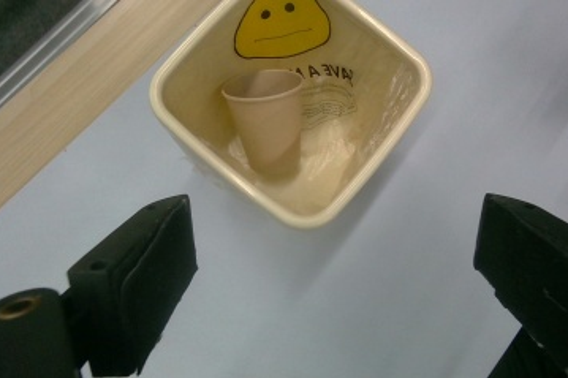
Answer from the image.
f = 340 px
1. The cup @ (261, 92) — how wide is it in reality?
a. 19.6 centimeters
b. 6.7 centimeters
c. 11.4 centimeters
b. 6.7 centimeters
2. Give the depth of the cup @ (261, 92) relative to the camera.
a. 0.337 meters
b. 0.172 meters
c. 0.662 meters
a. 0.337 meters
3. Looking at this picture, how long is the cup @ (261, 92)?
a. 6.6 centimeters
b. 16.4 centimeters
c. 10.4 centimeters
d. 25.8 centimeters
c. 10.4 centimeters
